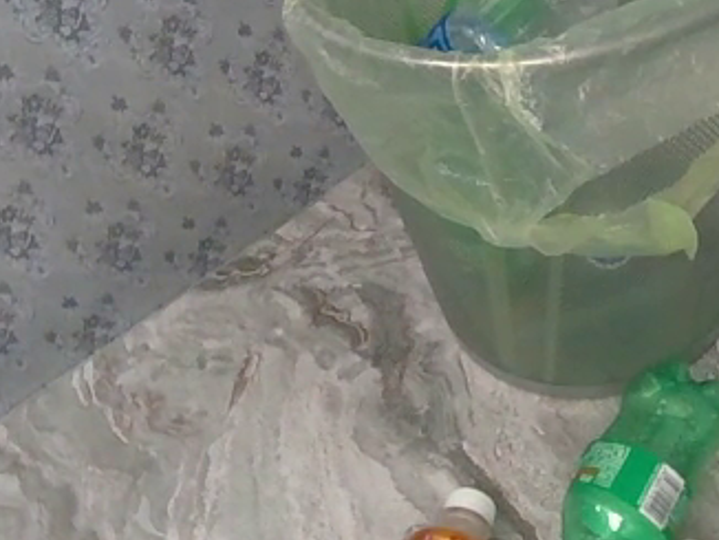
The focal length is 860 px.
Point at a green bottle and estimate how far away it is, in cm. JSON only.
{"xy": [629, 490], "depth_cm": 44.9}
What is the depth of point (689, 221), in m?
0.42
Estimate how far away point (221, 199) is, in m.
0.76
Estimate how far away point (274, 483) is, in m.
0.56
